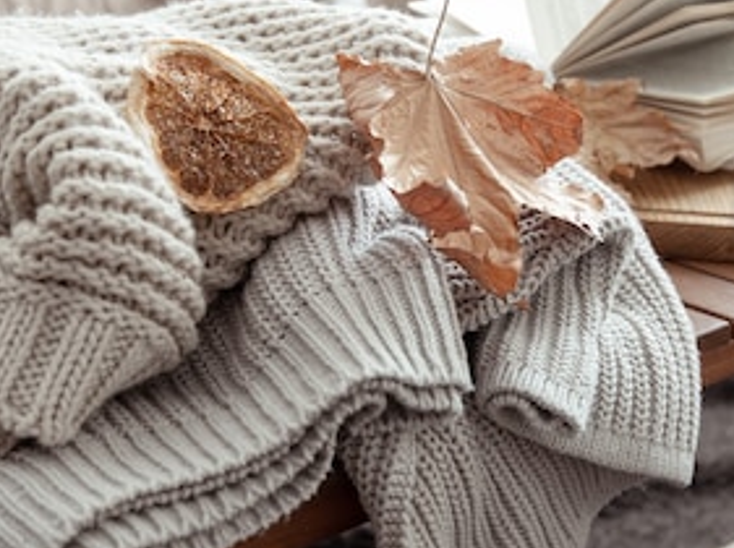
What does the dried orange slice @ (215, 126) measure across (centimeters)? Looks like 7.5 centimetres.
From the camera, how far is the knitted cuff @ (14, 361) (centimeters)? Looks like 99.1 centimetres.
